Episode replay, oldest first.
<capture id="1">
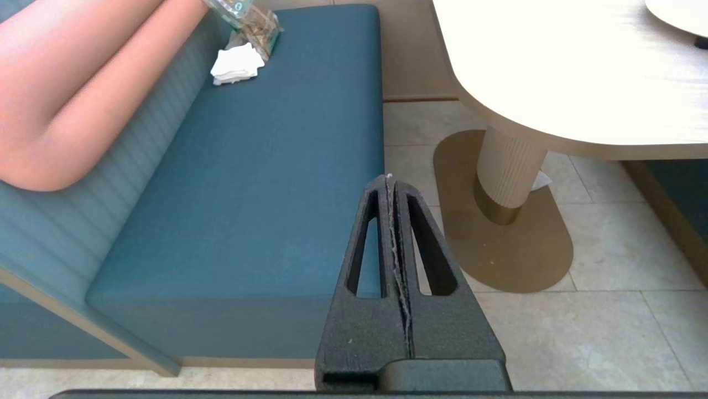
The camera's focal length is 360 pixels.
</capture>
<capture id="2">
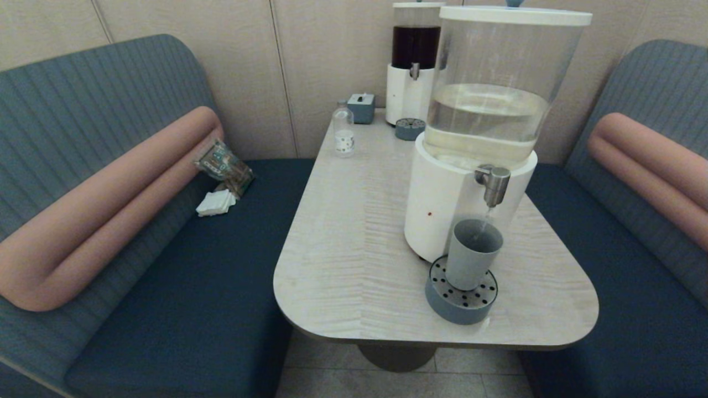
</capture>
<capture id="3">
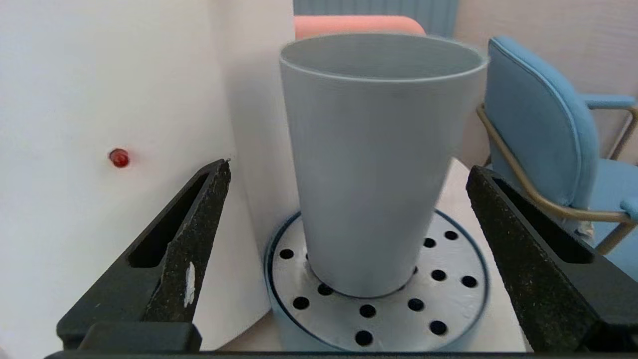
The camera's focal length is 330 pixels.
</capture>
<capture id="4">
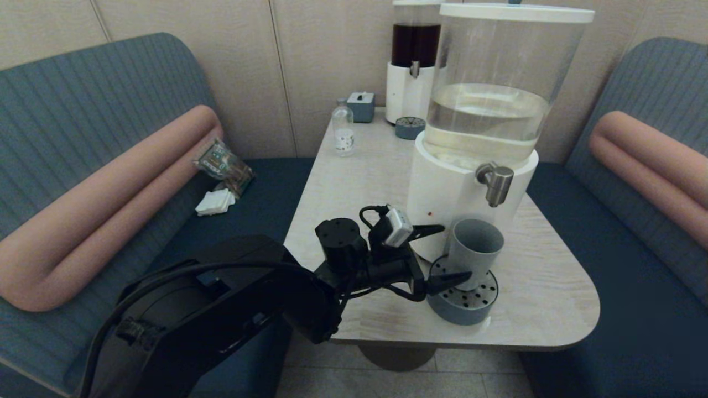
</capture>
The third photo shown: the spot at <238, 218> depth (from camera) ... 17.3 cm
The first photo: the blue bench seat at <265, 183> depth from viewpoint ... 72.8 cm
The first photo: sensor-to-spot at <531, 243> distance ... 113.7 cm
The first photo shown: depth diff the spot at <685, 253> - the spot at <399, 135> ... -42.4 cm
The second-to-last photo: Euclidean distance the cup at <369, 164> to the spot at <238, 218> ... 8.4 cm
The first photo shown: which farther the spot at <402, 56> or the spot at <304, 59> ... the spot at <402, 56>
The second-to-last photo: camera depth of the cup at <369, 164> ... 12.3 cm
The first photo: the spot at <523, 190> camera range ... 108.2 cm
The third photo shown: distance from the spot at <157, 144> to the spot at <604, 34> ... 126.4 cm
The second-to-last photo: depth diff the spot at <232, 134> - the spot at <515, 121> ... -52.6 cm
